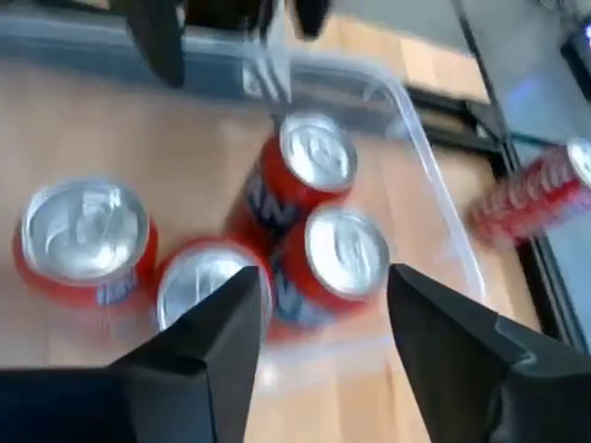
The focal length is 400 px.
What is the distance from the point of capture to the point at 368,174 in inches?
16.60

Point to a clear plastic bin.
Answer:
(413, 128)

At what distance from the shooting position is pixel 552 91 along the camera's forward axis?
2.491 metres

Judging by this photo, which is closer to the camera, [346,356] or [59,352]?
[59,352]

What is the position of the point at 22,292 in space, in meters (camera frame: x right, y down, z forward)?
(-0.185, 0.048, 0.263)

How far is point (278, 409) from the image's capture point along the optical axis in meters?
0.291

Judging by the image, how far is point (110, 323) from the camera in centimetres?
27.4

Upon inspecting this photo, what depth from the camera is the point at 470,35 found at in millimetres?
2416

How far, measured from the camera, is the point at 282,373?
303 millimetres

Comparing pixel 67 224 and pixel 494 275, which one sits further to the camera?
pixel 494 275

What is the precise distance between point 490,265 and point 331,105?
0.244m

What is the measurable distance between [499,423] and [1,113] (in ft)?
1.253

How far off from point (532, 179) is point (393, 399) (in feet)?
0.791

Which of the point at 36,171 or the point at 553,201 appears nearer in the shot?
the point at 36,171

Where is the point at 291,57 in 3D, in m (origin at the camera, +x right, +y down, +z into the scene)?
(-0.005, -0.170, 0.411)

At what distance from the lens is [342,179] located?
0.806 ft

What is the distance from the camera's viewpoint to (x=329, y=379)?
1.030ft

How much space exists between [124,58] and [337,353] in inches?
12.73
